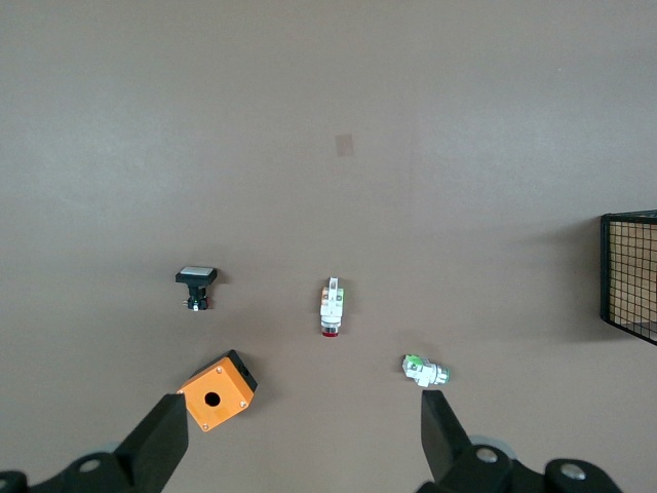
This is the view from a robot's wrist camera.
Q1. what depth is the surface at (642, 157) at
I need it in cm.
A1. Around 55 centimeters.

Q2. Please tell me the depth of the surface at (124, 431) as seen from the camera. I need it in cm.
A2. The camera is 63 centimeters from the surface at (124, 431).

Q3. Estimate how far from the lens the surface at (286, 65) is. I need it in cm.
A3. 54 centimeters from the camera.

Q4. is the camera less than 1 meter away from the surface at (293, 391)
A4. yep

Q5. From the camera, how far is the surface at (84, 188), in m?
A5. 0.57 meters, roughly.

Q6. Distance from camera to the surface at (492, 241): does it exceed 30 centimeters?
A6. yep

